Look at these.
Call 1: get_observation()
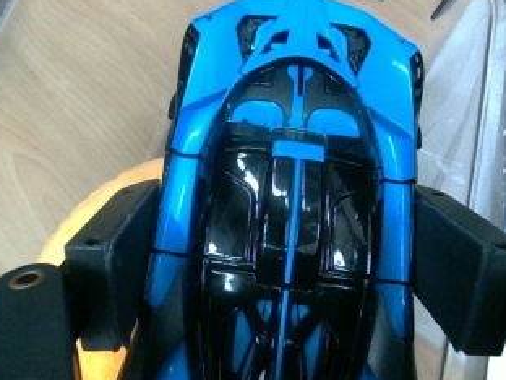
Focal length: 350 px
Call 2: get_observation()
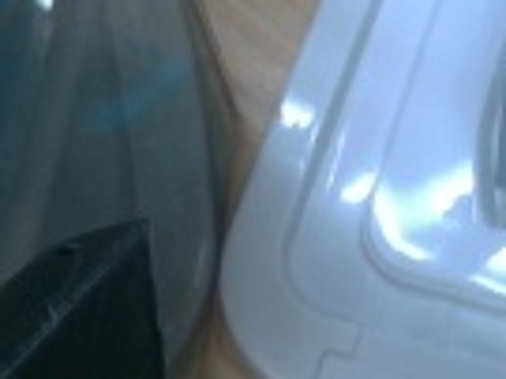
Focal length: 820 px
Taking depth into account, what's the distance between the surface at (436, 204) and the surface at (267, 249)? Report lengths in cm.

5

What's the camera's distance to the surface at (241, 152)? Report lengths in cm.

25

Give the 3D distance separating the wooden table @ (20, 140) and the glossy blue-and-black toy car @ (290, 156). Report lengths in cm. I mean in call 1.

23

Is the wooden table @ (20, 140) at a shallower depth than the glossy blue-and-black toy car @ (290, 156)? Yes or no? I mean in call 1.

no

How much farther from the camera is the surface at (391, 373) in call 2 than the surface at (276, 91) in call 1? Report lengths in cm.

12

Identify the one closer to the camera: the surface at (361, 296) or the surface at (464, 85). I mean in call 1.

surface at (361, 296)

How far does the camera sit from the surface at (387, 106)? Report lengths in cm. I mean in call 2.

25

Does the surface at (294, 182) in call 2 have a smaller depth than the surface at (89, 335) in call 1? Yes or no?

no

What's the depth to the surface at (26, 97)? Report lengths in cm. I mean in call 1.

24

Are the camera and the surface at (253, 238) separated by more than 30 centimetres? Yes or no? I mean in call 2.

no

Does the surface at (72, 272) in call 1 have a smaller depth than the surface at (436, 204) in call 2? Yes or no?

yes

